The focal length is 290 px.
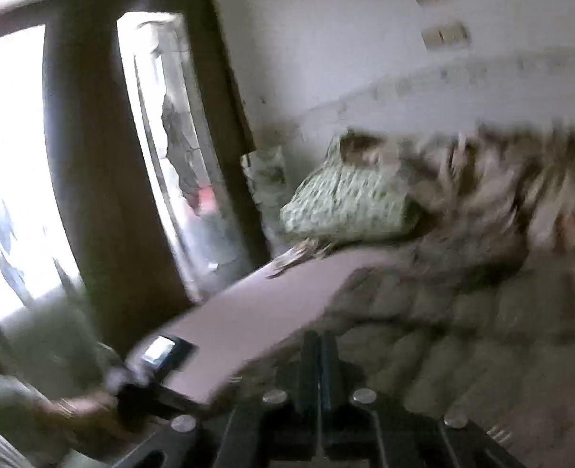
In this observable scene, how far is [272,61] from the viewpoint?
1.327 meters

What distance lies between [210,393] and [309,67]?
4.340 feet

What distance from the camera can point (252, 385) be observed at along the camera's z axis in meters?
0.419

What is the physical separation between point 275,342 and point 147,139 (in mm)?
1035

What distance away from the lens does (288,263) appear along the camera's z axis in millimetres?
988

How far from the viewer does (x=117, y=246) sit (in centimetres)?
100.7

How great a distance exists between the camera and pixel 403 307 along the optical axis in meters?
0.452

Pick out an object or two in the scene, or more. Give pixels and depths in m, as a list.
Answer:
- green patterned pillow [347,206]: 0.878 m
- jacket [474,353]: 0.328 m

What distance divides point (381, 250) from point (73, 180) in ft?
3.781

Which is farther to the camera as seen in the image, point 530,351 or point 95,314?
point 95,314

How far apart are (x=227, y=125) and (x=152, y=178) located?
0.484 metres

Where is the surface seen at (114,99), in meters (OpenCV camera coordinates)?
(-0.743, -0.585, 0.993)

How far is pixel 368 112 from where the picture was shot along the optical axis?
1.097 meters

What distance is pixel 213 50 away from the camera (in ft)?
4.458

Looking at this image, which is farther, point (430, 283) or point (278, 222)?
point (278, 222)

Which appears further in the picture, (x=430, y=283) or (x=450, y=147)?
(x=450, y=147)

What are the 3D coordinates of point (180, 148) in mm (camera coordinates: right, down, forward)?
(-498, -399, 1248)

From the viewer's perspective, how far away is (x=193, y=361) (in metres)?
0.598
